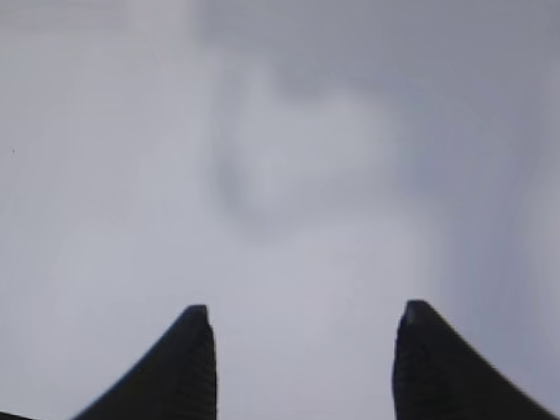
What's the distance from my viewpoint to the point at (476, 53)? (Unit: cm)
26.4

What's the distance from my viewpoint to the point at (228, 33)? (Unit: cm)
27.5

What's the distance from my viewpoint to the point at (289, 100)? (Unit: cm)
27.7

What's the distance from my viewpoint to the point at (524, 47)? (Unit: cm)
26.1

What's the distance from my viewpoint to the point at (186, 325)? (Unit: cm)
10.7

